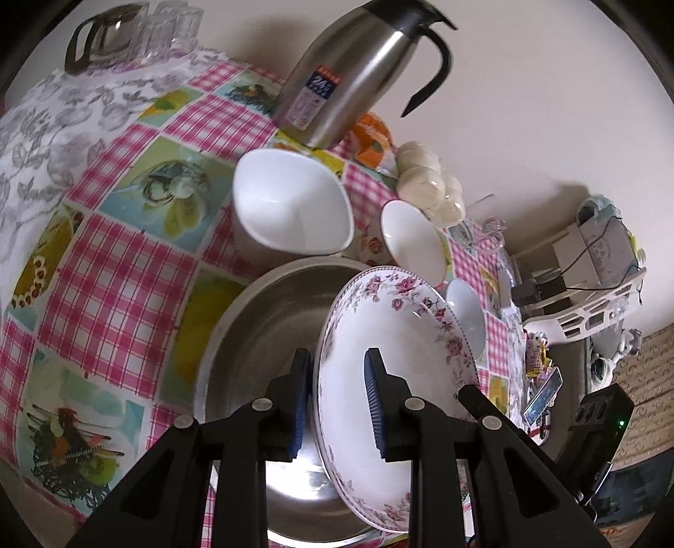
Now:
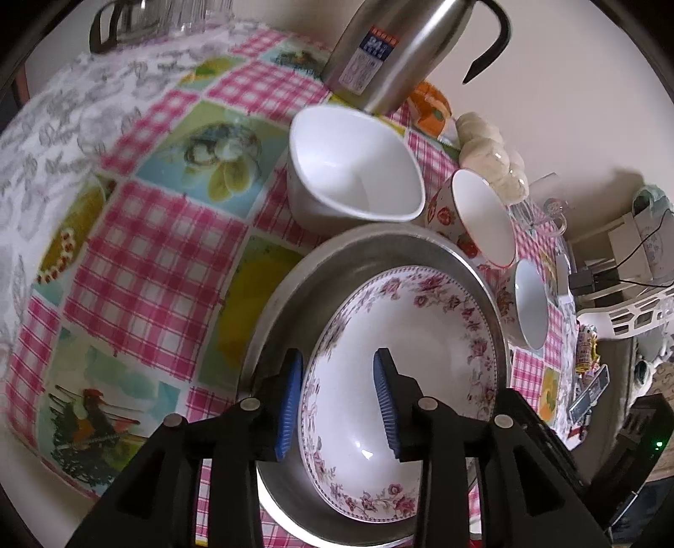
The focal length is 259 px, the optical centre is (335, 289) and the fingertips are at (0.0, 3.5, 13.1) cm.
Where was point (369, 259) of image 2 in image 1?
[300, 290]
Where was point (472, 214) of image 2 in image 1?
[401, 241]
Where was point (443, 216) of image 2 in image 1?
[373, 245]
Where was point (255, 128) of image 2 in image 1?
[206, 166]
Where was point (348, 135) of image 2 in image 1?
[287, 175]
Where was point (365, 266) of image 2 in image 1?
[296, 299]
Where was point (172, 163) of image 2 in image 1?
[132, 200]
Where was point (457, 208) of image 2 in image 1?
[385, 238]
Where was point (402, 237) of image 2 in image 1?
[333, 268]
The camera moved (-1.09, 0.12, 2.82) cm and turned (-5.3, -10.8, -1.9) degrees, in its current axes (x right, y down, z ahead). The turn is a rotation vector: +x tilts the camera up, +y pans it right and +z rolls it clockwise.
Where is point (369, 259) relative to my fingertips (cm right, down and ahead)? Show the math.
In image 1: (300, 290)
Lens distortion: small
Corrected for the turn = (300, 290) rotated by (5.3, 10.8, 1.9) degrees = (349, 266)
Disparity in x = 349 - 369 = -20 px
Pixels from centre = 349 - 335 = 14 px
Depth = (focal length * move right - pixels from centre * move ahead) / disparity = (259 * (-1.09) - 14 * 2.82) / (-20) = (-282.31 - 39.48) / (-20) = -321.79 / (-20) = 16.1 cm
Right of the camera = (x - centre x) * depth / focal length = (369 - 335) * 16.1 / 259 = 2.1 cm
Down from the camera = (y - centre y) * depth / focal length = (259 - 289) * 16.1 / 259 = -1.9 cm
From the fingertips = (right, down, depth) - fingertips = (2.1, -1.9, 16.1) - (0.0, 3.5, 13.1) = (2.1, -5.4, 3.0) cm
Between the fingers? no
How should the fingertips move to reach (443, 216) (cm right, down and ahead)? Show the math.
In image 1: (373, 245)
Lens distortion: too large to triangulate
Depth: about 22.1 cm
Right of the camera: about 10.1 cm
Down from the camera: about -6.9 cm
From the fingertips = (right, down, depth) - fingertips = (10.1, -6.9, 22.1) - (0.0, 3.5, 13.1) = (10.1, -10.4, 9.0) cm
Between the fingers? no
